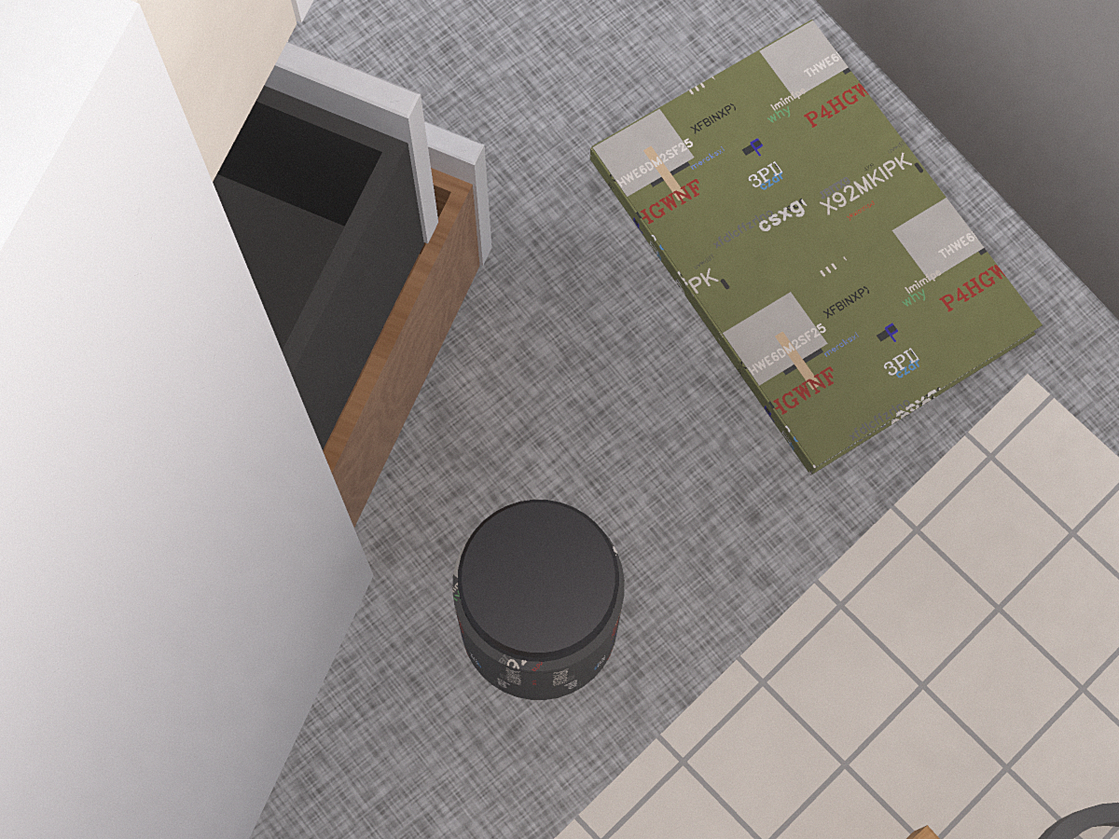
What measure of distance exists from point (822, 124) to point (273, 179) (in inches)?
13.72

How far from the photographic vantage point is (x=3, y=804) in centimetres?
55.5

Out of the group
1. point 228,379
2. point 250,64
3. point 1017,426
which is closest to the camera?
point 250,64

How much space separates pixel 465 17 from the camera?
3.596ft

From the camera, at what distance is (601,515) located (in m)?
1.008

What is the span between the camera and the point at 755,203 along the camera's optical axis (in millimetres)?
1045

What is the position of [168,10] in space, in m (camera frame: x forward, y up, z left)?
(0.486, 0.107, 0.102)

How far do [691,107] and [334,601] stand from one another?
356mm

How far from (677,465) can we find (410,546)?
0.151 meters

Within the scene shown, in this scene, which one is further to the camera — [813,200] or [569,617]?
[813,200]

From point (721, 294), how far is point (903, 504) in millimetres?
152

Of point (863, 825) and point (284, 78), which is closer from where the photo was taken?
point (284, 78)

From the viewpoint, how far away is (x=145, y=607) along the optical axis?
2.016ft

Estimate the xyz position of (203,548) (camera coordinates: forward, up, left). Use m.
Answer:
(0.655, -0.045, 0.125)

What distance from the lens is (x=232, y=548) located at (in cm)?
69.3

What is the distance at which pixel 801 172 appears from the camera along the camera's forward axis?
3.448 ft

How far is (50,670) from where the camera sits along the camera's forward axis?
548 millimetres
